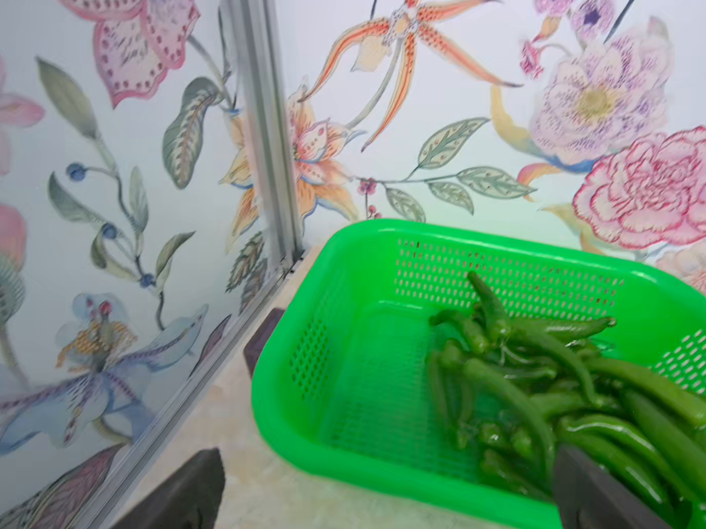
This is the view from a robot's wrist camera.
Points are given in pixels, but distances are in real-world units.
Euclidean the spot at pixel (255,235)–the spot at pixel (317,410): 25.3 cm
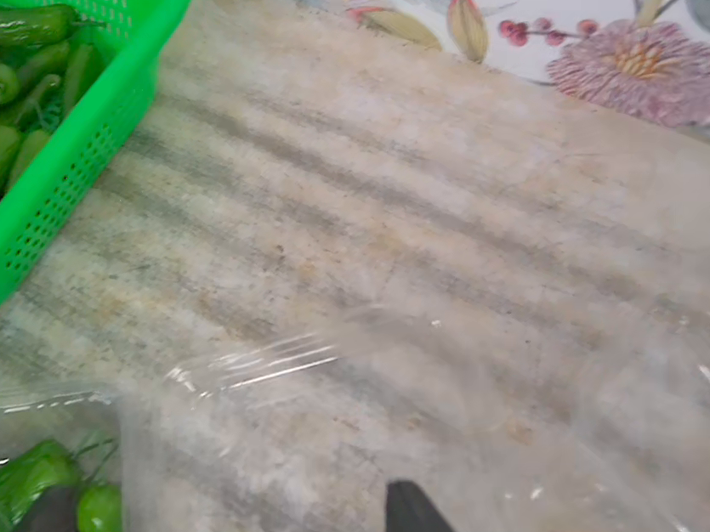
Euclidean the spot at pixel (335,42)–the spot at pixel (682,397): 28.1 cm
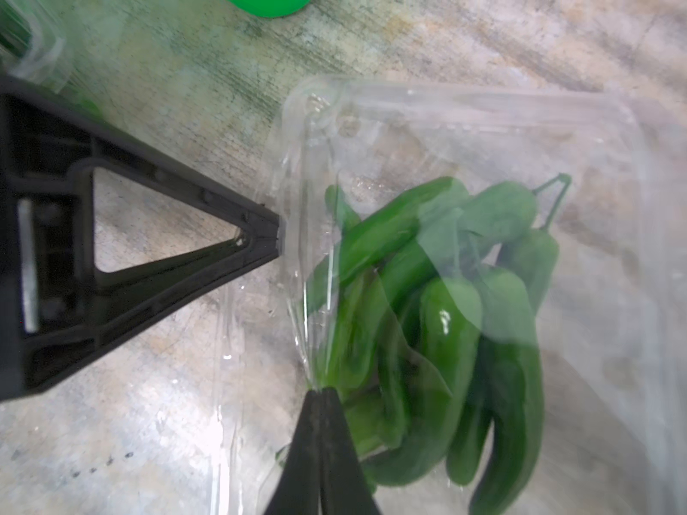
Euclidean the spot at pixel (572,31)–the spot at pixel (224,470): 31.2 cm
